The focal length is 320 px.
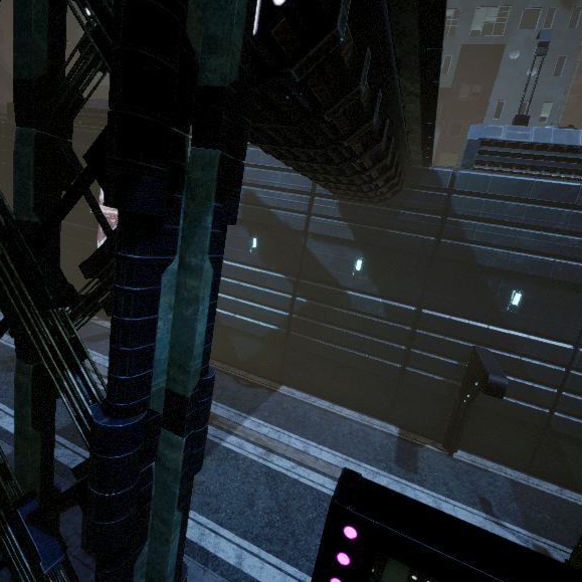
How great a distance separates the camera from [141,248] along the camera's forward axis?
8.06 ft

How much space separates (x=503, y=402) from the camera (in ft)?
44.1

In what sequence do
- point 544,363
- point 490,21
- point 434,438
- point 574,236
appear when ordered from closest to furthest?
point 574,236
point 544,363
point 434,438
point 490,21

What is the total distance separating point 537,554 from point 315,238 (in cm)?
1414

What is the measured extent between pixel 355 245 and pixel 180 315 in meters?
12.9

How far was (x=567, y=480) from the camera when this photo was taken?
42.8 feet

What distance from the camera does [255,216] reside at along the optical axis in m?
16.9

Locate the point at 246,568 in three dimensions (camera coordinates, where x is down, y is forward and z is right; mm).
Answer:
(6985, 8039, -1111)

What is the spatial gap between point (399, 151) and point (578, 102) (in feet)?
157

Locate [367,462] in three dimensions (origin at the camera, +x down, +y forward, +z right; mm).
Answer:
(6808, 12580, 3032)

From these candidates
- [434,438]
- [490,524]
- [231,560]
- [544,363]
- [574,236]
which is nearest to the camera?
[231,560]

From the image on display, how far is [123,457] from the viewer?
2.72 m

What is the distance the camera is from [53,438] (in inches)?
199

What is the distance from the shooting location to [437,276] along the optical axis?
14.1 metres

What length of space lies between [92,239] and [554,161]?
988 inches

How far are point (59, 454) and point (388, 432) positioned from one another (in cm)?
1286

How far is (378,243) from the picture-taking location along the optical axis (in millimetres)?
14662

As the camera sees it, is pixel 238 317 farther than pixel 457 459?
Yes

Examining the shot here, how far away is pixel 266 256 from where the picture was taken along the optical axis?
1715cm

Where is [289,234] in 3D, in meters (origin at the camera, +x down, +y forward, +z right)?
(-2.88, 16.49, -0.04)

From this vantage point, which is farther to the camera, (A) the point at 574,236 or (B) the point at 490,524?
(A) the point at 574,236

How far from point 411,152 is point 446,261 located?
190 inches

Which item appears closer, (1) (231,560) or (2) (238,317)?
(1) (231,560)
